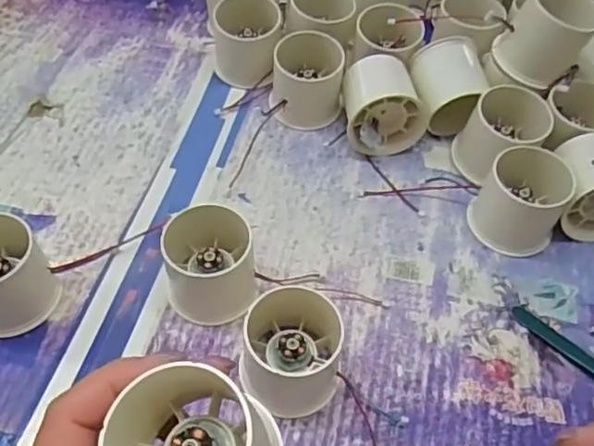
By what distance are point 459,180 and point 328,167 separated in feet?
0.31

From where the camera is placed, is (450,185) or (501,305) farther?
(450,185)

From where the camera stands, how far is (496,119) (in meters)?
0.43

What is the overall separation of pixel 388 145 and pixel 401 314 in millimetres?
136

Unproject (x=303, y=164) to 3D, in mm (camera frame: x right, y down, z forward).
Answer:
(4, -43, 428)

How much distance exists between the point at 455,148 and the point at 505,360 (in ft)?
0.53

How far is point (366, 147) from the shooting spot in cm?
41.7

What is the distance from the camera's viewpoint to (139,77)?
47.3 centimetres

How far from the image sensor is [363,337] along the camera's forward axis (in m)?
0.35

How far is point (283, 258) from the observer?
1.240ft

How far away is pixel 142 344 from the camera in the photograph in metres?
0.34

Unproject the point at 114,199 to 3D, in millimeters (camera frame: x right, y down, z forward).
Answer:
(-127, -16, 404)

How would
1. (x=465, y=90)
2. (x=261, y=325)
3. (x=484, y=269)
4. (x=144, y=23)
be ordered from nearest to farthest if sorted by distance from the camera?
(x=261, y=325)
(x=484, y=269)
(x=465, y=90)
(x=144, y=23)

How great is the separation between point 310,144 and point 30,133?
0.21m

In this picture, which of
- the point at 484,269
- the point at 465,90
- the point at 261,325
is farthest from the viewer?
the point at 465,90

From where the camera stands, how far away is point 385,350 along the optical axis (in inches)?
13.49

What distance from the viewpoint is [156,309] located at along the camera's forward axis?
1.158 feet

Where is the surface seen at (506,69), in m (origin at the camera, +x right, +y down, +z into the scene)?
(0.149, -0.109, 0.415)

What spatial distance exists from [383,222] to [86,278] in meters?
0.20

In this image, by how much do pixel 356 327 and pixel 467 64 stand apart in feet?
0.70

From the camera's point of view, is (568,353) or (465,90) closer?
(568,353)

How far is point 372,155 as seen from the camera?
0.43m
